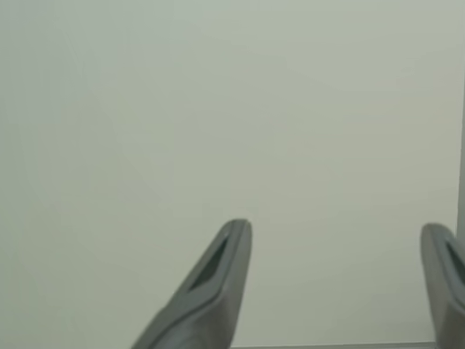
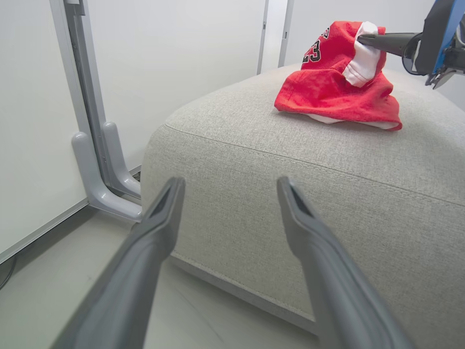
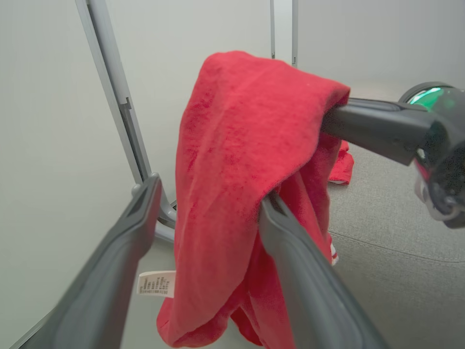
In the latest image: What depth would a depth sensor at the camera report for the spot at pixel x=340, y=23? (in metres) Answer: About 1.187 m
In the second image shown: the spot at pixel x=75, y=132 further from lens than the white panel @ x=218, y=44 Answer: No
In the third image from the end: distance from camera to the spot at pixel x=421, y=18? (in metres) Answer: About 0.625 m
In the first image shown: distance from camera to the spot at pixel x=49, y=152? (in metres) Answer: About 0.834 m
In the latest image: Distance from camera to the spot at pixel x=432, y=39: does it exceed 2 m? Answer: No
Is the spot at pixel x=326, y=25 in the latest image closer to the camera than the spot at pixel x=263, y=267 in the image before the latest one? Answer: No
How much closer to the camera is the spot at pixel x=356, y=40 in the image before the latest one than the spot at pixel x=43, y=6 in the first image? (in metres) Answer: 0.449 m
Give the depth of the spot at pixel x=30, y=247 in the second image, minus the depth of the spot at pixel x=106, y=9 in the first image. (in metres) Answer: -0.181 m
